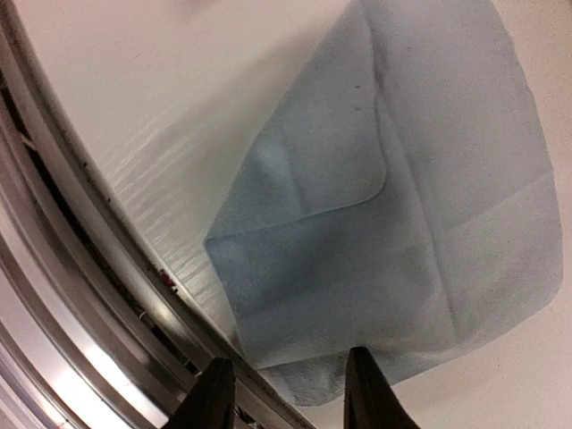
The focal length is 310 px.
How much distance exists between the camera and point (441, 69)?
0.086 meters

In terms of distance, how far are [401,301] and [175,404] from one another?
86 millimetres

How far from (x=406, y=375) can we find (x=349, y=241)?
0.058 metres

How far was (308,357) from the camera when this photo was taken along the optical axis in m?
0.096

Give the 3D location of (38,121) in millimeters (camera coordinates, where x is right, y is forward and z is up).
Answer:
(-99, 95, 38)

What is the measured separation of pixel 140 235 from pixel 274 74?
6.5 centimetres

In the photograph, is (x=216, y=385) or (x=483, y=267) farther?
(x=483, y=267)

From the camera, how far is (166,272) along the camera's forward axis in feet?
0.303

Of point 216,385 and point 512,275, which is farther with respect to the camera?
point 512,275

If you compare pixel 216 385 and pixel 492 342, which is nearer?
pixel 216 385

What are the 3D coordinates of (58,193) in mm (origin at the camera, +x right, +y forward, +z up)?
(-86, 98, 8)

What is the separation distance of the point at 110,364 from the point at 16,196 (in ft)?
0.223

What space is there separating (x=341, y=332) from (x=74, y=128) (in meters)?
0.114

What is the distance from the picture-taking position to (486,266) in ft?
0.307

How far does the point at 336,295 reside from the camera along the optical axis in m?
0.093

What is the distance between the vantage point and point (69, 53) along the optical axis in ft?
0.272

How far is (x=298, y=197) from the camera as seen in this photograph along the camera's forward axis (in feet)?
0.294

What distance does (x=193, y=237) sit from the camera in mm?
91

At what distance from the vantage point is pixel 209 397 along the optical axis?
0.067 m

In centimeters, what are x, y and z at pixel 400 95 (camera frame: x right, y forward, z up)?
(3.8, 8.7, 3.8)

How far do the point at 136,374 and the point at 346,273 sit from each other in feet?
0.254
